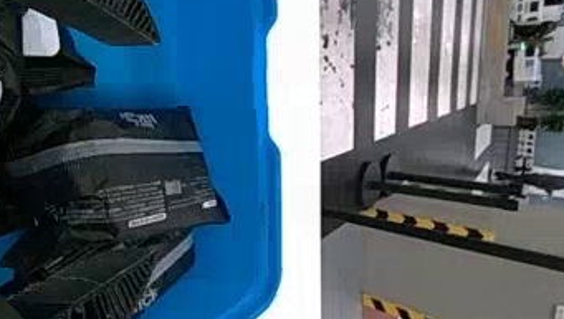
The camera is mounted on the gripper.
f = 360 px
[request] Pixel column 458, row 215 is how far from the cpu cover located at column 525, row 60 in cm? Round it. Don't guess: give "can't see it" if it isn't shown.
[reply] can't see it
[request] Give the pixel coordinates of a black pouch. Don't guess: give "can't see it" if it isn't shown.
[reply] column 134, row 177
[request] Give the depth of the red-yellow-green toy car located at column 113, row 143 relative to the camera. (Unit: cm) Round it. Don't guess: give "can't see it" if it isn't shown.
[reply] can't see it
